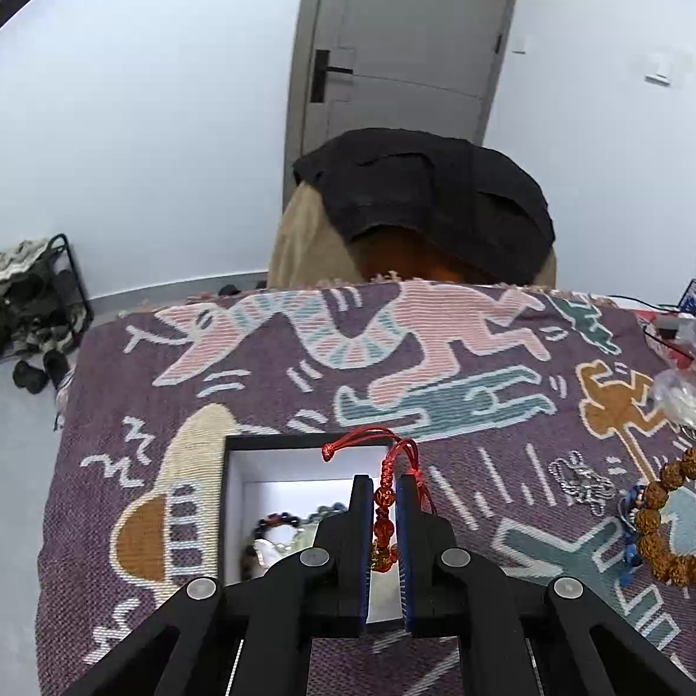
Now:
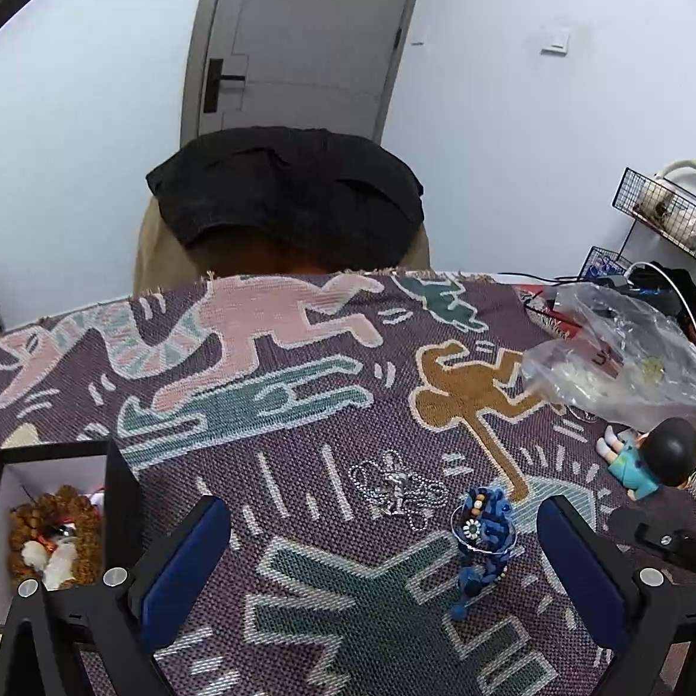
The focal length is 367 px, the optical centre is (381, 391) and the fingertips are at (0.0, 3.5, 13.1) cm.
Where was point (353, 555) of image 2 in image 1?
[558, 533]
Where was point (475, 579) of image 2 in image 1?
[635, 554]
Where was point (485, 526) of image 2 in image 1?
[643, 514]
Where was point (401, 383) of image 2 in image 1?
[571, 396]
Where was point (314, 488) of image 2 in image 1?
[526, 479]
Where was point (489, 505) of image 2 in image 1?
[644, 498]
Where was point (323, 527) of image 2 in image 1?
[537, 511]
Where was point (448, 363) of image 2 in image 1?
[600, 381]
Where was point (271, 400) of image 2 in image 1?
[479, 401]
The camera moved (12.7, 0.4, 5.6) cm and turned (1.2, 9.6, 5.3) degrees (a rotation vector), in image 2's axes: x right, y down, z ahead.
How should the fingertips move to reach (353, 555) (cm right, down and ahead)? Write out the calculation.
In image 1: (558, 533)
Lens distortion: too large to triangulate
Depth ≈ 21.8 cm
Right of the camera ≈ -1.8 cm
Down from the camera ≈ 10.5 cm
From the fingertips = (right, down, depth) - fingertips = (-1.8, 10.5, 21.8) - (0.0, 3.5, 13.1) = (-1.8, 7.0, 8.7) cm
Between the fingers? no
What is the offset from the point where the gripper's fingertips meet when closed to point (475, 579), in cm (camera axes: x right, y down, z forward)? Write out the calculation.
In image 1: (635, 554)
Lens distortion: too large to triangulate
Depth ≈ 20.5 cm
Right of the camera ≈ 5.9 cm
Down from the camera ≈ 11.9 cm
From the fingertips = (right, down, depth) - fingertips = (5.9, 11.9, 20.5) - (0.0, 3.5, 13.1) = (5.9, 8.4, 7.4) cm
Between the fingers? no
